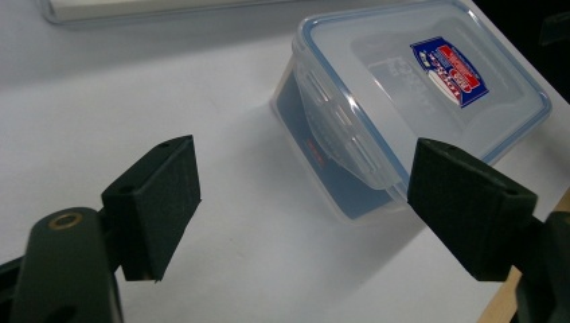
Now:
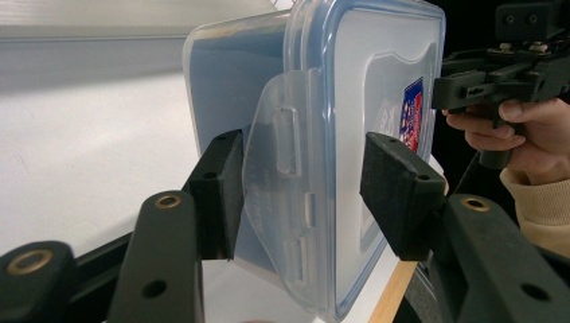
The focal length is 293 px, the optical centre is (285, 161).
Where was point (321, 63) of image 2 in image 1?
moved
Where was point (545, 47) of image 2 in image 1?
out of view
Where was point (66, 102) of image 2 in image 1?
[233, 56]
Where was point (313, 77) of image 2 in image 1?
moved
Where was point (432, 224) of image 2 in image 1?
on the gripper
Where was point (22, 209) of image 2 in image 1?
[217, 136]
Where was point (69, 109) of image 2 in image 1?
[236, 62]
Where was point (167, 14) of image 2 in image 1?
out of view
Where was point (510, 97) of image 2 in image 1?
out of view
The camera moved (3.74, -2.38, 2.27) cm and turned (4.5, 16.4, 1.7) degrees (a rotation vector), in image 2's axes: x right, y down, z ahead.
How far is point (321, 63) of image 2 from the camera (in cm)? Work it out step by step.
In image 1: it moved, so can't triangulate
Depth by eye ≈ 9.1 cm
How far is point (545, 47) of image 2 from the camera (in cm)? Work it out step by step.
In image 1: out of view, so can't triangulate
Depth by eye ≈ 24.2 cm
